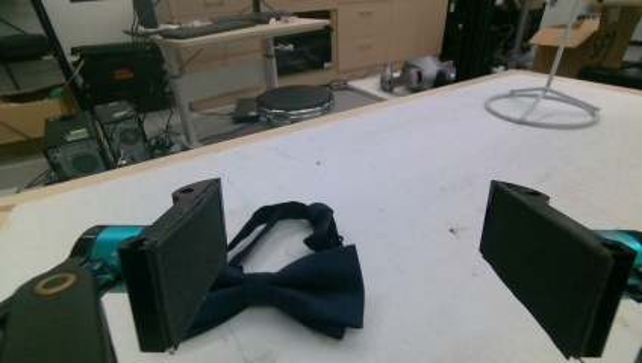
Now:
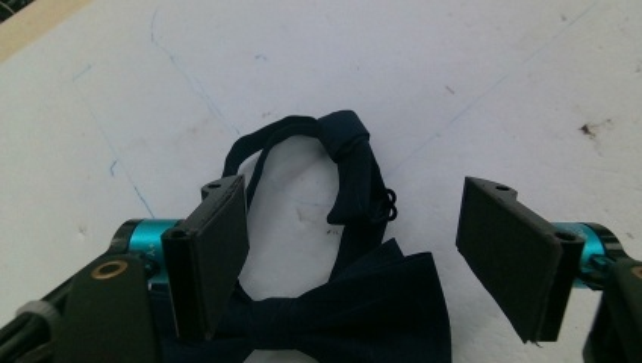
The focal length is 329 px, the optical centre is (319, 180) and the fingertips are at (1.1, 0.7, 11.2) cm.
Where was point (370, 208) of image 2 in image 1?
[327, 236]
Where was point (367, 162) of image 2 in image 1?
[328, 219]
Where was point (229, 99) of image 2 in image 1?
[258, 201]
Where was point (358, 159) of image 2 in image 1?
[324, 219]
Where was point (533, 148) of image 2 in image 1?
[424, 235]
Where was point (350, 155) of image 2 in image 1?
[321, 218]
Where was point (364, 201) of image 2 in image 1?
[323, 232]
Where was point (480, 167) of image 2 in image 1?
[395, 240]
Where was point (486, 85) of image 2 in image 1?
[401, 209]
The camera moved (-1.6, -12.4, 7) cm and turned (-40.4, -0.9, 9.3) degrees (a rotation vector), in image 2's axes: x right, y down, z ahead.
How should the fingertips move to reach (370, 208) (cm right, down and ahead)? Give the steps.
In image 1: (327, 236)
Lens distortion: small
With the camera's turn undone = (327, 236) rotated by (40.4, 0.9, -9.3) degrees = (323, -18)
Shift in y = -18 − 208 = -226 px
Pixels from centre = -18 − 180 = -198 px
Depth = (focal length × move down − pixels from centre × move ahead) / shift = (329 × (-12.4) − (-198) × 7) / (-226) = (-4079.6 − (-1386)) / (-226) = -2693.6 / (-226) = 11.9 cm
Right of the camera = (x − centre x) × depth / focal length = (370 − 319) × 11.9 / 329 = 1.8 cm
Down from the camera = (y − centre y) × depth / focal length = (208 − 180) × 11.9 / 329 = 1.0 cm
Offset = (right, down, depth) − fingertips = (1.8, 1.0, 11.9) − (1.1, 0.7, 11.2) = (0.7, 0.3, 0.7) cm
Is that point where the fingertips would close? maybe
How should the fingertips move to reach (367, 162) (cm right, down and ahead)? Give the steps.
In image 1: (328, 219)
Lens distortion: small
With the camera's turn undone = (328, 219) rotated by (40.4, 0.9, -9.3) degrees = (321, -41)
Shift in y = -41 − 162 = -203 px
Pixels from centre = -41 − 180 = -221 px
Depth = (focal length × move down − pixels from centre × move ahead) / shift = (329 × (-12.4) − (-221) × 7) / (-203) = (-4079.6 − (-1547)) / (-203) = -2532.6 / (-203) = 12.5 cm
Right of the camera = (x − centre x) × depth / focal length = (367 − 319) × 12.5 / 329 = 1.8 cm
Down from the camera = (y − centre y) × depth / focal length = (162 − 180) × 12.5 / 329 = -0.7 cm
Offset = (right, down, depth) − fingertips = (1.8, -0.7, 12.5) − (1.1, 0.7, 11.2) = (0.7, -1.4, 1.3) cm
Is that point where the fingertips would close? no
